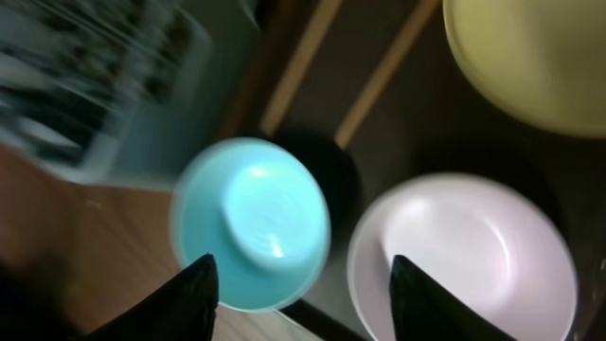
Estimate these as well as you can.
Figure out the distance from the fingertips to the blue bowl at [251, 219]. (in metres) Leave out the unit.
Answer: 0.177
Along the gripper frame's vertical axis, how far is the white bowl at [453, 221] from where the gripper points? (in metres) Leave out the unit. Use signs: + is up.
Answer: -0.051
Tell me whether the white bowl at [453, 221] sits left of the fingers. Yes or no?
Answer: no
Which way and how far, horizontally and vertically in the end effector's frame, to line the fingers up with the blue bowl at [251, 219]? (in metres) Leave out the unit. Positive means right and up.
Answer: [-0.043, -0.079]
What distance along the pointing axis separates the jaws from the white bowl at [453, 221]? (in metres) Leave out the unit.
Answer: 0.109
